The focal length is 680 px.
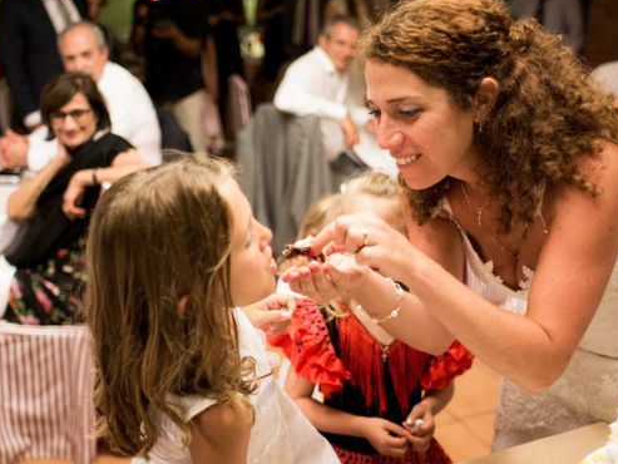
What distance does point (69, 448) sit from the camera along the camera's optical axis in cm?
252

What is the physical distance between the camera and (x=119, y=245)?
35.8 inches

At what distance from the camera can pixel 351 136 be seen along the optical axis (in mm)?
3619

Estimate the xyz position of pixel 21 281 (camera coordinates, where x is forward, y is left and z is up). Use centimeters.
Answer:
(243, 102, -18)

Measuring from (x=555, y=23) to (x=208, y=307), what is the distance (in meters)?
5.44

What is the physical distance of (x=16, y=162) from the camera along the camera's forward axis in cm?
298

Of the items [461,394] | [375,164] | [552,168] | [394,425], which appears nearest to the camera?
[552,168]

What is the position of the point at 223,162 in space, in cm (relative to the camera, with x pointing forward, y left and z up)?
(107, 13, 11)

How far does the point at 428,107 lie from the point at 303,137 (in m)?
2.42

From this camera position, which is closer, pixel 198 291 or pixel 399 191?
pixel 198 291

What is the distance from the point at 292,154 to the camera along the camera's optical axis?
3559 millimetres

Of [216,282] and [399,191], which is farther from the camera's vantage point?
[399,191]

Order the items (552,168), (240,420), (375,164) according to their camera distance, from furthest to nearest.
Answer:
(375,164)
(552,168)
(240,420)

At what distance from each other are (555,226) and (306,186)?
2.45 metres

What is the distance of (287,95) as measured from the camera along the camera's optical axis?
3616mm

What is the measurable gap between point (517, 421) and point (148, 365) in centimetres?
95

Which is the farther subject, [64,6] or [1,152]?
[64,6]

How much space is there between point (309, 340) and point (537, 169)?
2.18 feet

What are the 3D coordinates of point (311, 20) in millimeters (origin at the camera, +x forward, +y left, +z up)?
(5965, -22, 1835)

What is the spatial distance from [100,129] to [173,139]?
30.9 inches

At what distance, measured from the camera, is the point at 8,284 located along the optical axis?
2.42 metres

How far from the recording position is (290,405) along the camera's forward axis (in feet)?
4.08

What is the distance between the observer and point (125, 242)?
2.97 feet
